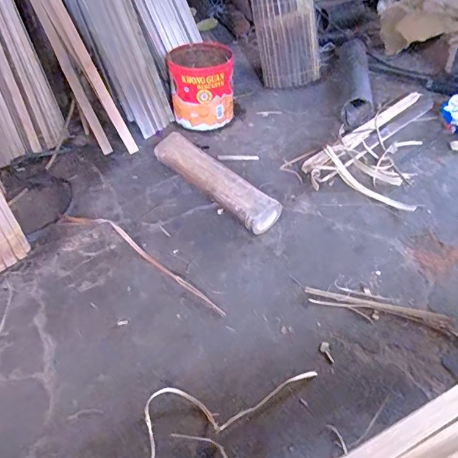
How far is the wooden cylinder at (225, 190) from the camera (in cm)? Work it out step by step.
Edge pixels: (163, 138), (274, 223)
Physical span ≈ 27.6 cm
Span in the image = √((274 − 163)² + (223 − 138)²) = 140 px
Focal length ≈ 430 px
Distance from the camera = focal length × physical span ÷ span in the image = 430 × 27.6 ÷ 140 = 84.8 cm
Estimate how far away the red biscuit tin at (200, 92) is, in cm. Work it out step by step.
Edge pixels: (200, 42), (200, 131)
Physical span ≈ 21.2 cm
Span in the image = 131 − 42 = 89 px
Distance from the camera = focal length × physical span ÷ span in the image = 430 × 21.2 ÷ 89 = 102.4 cm
